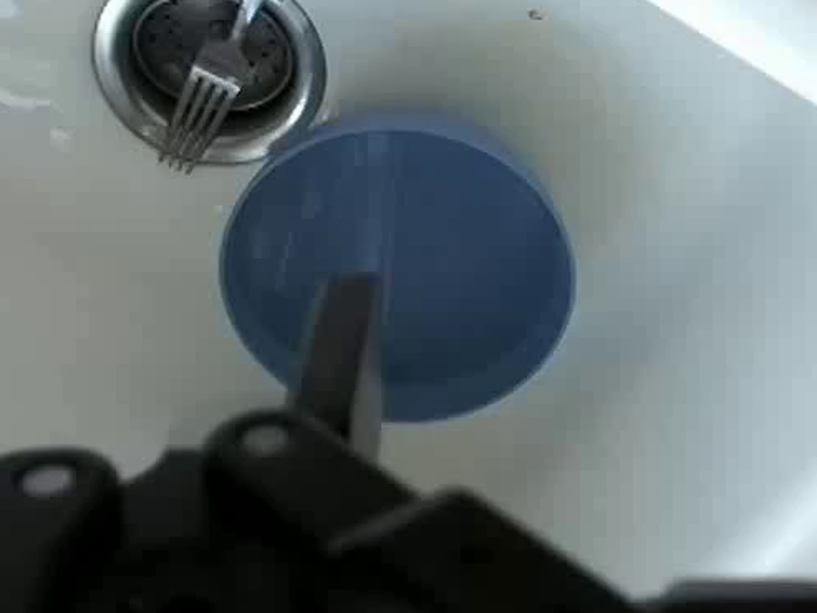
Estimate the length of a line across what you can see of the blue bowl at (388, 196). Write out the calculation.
Physical size ≈ 17.6 cm
Edges: (221, 269), (572, 269)
Size in the image = 572 − 221 = 351 px
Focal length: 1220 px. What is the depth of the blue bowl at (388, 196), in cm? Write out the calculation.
Depth = focal length × physical size / size in the image = 1220 × 17.6 / 351 = 61.2 cm
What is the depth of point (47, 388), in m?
0.700
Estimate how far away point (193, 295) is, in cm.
69.0
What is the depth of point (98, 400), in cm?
70.9
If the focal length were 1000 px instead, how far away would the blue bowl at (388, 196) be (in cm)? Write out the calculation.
Depth = focal length × physical size / size in the image = 1000 × 17.6 / 351 = 50.1 cm
